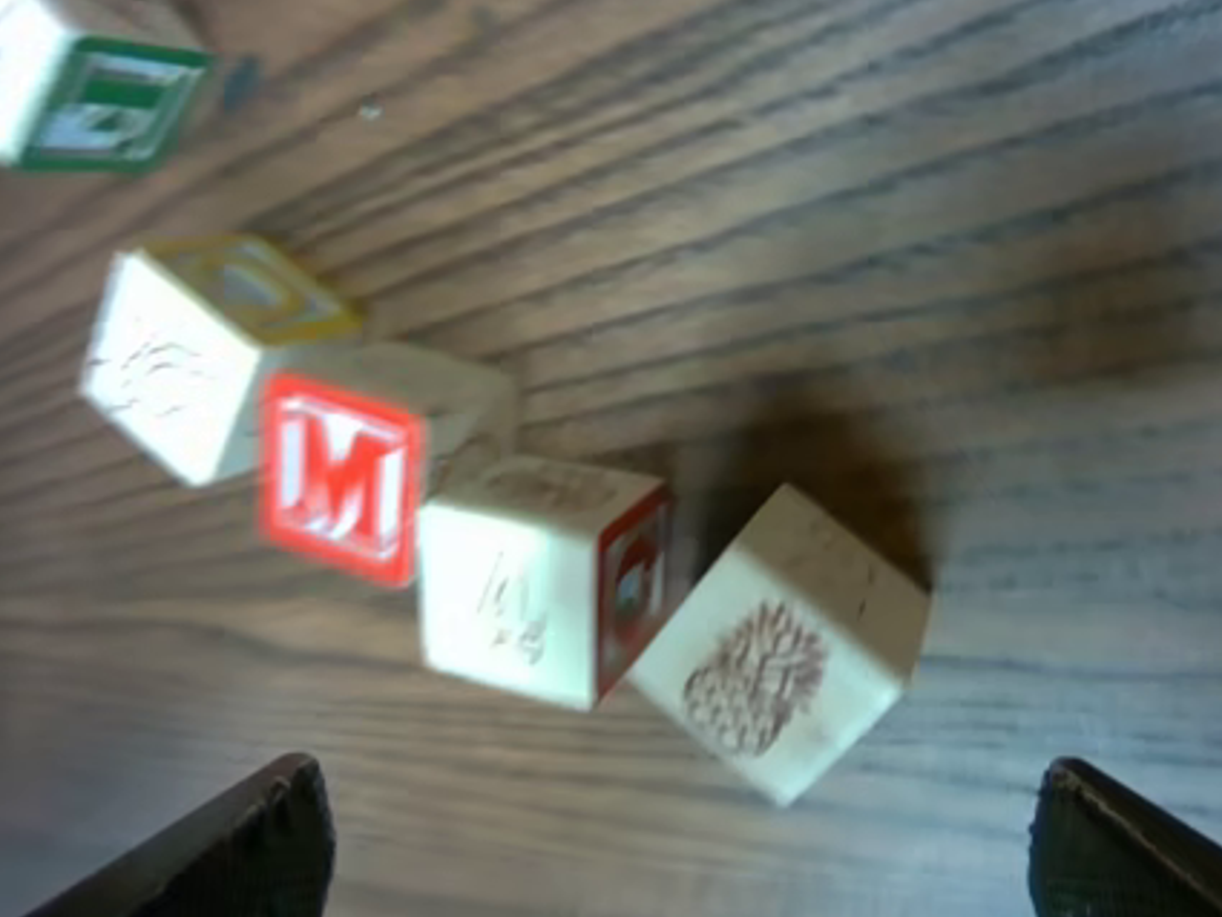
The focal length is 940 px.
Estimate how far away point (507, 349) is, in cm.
16.4
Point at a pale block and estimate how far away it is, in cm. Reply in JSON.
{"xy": [214, 314], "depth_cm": 14.8}
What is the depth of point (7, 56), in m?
0.147
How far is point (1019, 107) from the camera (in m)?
0.124
